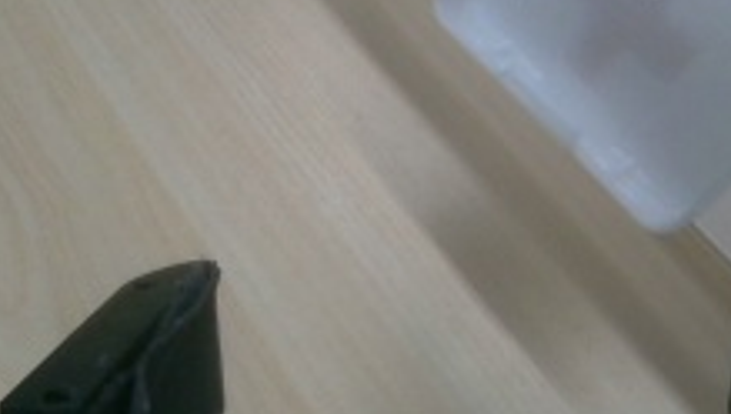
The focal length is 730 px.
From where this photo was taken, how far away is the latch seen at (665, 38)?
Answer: 12.4 centimetres
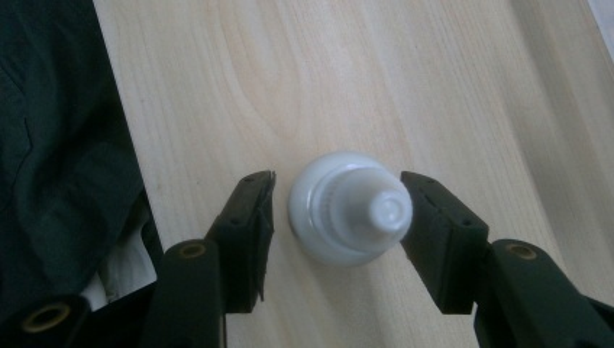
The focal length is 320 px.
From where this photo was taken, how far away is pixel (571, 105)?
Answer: 13.8 centimetres
